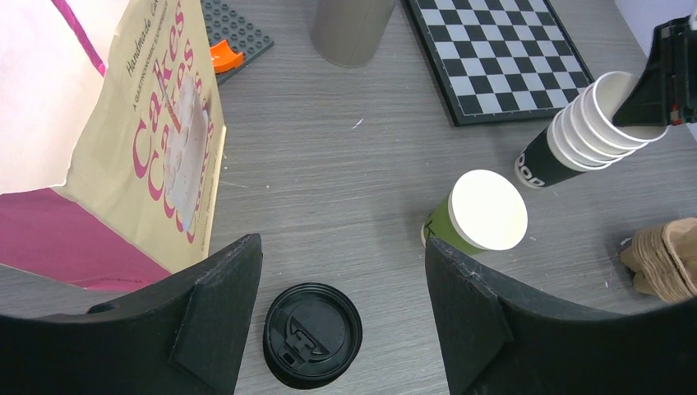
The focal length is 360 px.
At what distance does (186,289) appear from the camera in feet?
0.283

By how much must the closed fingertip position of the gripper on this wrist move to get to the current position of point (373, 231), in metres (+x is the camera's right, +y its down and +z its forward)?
(0.034, 0.022, 0.300)

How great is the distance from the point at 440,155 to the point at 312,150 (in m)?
0.188

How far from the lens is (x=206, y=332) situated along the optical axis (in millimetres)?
92

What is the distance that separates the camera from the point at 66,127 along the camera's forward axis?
0.444 ft

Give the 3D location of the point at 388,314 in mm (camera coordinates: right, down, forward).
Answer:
(47, 134, 414)

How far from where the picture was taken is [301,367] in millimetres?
323

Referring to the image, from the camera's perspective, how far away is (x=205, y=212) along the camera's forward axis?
1.237 ft

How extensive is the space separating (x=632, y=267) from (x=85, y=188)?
0.641m

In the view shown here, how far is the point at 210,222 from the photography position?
1.308 ft

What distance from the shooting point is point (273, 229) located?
420 millimetres

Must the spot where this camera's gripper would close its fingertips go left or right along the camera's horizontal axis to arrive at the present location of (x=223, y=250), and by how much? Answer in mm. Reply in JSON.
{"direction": "left", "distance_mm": 41}

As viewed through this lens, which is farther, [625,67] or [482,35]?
[625,67]

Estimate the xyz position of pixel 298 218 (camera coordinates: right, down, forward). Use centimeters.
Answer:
(-6.0, 2.3, 43.3)

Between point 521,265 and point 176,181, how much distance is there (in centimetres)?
43.5

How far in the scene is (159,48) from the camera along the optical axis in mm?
212

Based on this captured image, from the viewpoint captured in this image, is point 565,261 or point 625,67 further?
point 625,67

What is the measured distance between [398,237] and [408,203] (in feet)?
0.165

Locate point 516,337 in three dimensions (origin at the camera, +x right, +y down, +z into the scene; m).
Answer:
(0.034, 0.028, 0.071)

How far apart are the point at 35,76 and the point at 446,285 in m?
0.166

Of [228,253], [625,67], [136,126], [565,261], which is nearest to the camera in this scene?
[228,253]

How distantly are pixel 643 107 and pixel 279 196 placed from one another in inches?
16.43

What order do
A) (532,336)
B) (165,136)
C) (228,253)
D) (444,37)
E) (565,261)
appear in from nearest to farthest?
1. (532,336)
2. (228,253)
3. (165,136)
4. (565,261)
5. (444,37)

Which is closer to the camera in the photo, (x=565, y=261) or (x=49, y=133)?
(x=49, y=133)

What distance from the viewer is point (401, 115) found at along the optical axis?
529 mm

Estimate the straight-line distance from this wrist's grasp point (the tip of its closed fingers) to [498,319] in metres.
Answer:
0.080

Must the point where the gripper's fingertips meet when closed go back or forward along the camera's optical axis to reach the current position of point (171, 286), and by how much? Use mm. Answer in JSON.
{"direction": "back", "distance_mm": 60}
